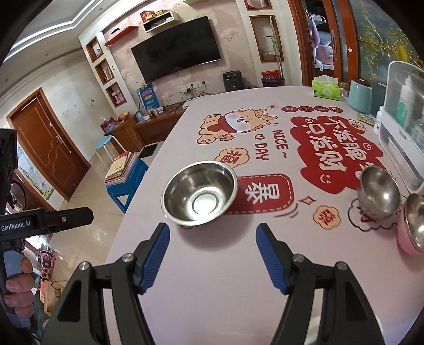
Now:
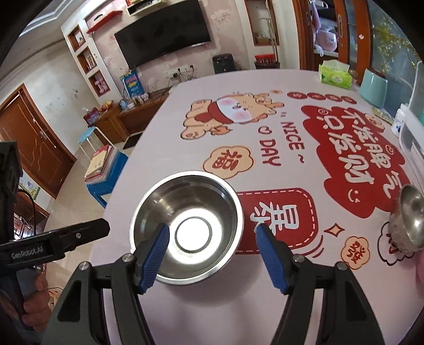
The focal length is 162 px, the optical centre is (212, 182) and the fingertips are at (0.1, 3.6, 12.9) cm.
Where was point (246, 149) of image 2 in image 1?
[244, 150]
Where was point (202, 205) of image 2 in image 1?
[212, 184]
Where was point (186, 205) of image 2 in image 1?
[200, 185]
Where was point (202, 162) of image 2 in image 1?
[213, 159]
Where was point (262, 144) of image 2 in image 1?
[256, 146]
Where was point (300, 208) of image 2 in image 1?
[281, 186]
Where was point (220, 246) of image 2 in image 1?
[222, 207]
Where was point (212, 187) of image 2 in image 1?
[219, 170]
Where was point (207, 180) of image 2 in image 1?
[215, 165]
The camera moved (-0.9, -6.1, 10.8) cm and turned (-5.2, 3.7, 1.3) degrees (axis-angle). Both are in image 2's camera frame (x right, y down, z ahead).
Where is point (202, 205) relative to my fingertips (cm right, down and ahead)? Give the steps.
In image 1: (212, 184)
Lens distortion: small
Without the rotation = (212, 184) rotated by (5.2, -3.7, -1.3) degrees = (201, 169)
Disparity in y = 169 − 205 = -36 px
Pixels from centre = 169 − 182 = -13 px
Depth = (focal length × move down − pixels from centre × move ahead) ÷ disparity = (162 × (-6.1) − (-13) × 10.8) ÷ (-36) = (-988.2 − (-140.4)) ÷ (-36) = -847.8 ÷ (-36) = 23.5 cm
Right of the camera = (x − centre x) × depth ÷ focal length = (202 − 212) × 23.5 ÷ 162 = -1.5 cm
Down from the camera = (y − centre y) × depth ÷ focal length = (205 − 182) × 23.5 ÷ 162 = 3.3 cm
From the fingertips = (right, down, depth) − fingertips = (-1.5, 3.3, 23.5) − (0.1, 3.6, 12.9) = (-1.6, -0.3, 10.6) cm
Between the fingers? no
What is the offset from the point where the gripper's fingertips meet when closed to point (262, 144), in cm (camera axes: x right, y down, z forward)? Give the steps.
In image 1: (256, 146)
Lens distortion: small
Without the rotation = (256, 146) rotated by (5.2, -3.7, -1.3) degrees = (245, 130)
Disparity in x = 245 − 262 = -17 px
Pixels from centre = 245 − 212 = 33 px
Depth = (focal length × move right − pixels from centre × move ahead) ÷ disparity = (162 × (-0.9) − 33 × 10.8) ÷ (-17) = (-145.8 − 356.4) ÷ (-17) = -502.2 ÷ (-17) = 29.5 cm
Right of the camera ≈ 9.5 cm
Down from the camera ≈ -7.3 cm
From the fingertips = (right, down, depth) − fingertips = (9.5, -7.3, 29.5) − (0.1, 3.6, 12.9) = (9.4, -10.9, 16.6) cm
Between the fingers? no
